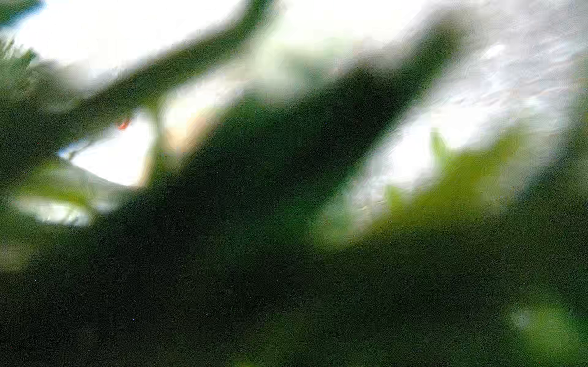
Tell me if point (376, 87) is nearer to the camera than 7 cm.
no
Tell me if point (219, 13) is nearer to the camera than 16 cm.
no
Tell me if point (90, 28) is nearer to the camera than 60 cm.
yes
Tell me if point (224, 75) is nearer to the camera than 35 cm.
yes
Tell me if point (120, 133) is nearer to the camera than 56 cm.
yes
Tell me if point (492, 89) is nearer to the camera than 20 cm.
yes
